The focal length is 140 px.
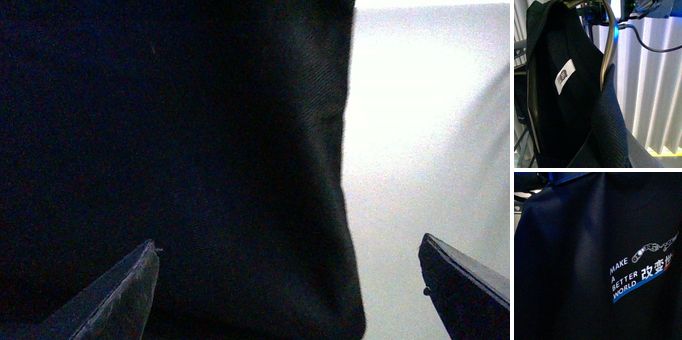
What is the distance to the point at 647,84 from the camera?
3.887ft

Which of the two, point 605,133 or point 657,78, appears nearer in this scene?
point 605,133

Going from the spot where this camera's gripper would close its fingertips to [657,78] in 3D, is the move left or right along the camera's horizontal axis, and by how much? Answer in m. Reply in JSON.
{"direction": "right", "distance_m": 0.479}

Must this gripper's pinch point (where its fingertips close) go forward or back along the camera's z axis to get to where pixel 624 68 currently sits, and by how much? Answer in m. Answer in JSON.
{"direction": "forward", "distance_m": 0.998}

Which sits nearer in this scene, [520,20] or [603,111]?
[603,111]

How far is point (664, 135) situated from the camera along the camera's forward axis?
1502 millimetres

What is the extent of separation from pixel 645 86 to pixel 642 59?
0.252 m

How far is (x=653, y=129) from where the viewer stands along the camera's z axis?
1.468 m

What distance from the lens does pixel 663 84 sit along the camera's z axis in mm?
1183

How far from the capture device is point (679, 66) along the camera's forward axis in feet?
3.596

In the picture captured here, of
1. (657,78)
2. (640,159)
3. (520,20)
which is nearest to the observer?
(640,159)

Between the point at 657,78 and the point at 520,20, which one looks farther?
the point at 657,78

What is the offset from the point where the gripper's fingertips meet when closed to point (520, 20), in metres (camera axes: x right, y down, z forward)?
(-0.481, -0.414, 0.734)

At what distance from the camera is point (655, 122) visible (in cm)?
141.3

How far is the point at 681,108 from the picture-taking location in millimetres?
1295

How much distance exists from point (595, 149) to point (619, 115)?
0.062 ft

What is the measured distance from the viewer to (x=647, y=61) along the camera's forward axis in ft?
3.558

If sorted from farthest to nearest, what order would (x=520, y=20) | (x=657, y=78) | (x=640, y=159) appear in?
(x=657, y=78) > (x=520, y=20) > (x=640, y=159)

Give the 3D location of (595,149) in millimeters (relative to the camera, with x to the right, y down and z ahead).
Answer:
(-1, 28, 60)

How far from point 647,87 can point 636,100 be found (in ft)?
0.508

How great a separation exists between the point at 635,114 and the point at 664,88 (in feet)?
1.175

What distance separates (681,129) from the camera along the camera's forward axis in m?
1.413

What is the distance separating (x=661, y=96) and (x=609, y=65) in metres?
1.290

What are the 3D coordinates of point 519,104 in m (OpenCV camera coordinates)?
(-0.501, 0.130, 0.856)

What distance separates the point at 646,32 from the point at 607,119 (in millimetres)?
1029

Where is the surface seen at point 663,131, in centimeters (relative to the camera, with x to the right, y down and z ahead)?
(67.4, 48.8, 145.2)

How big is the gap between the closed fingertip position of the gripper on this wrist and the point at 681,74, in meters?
1.217
